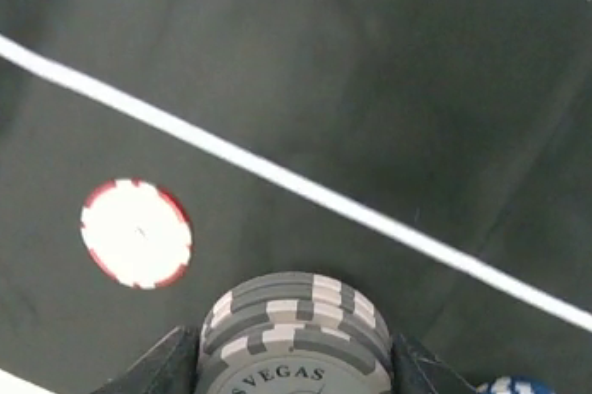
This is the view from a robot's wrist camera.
Is the red-and-white chip seen at x=135, y=229 small enough across to fit a 1.7 cm opening? Answer yes or no.
no

Say the depth of the red-and-white chip seen at x=135, y=229. (in centimeters) A rough figure will do.
roughly 24 cm

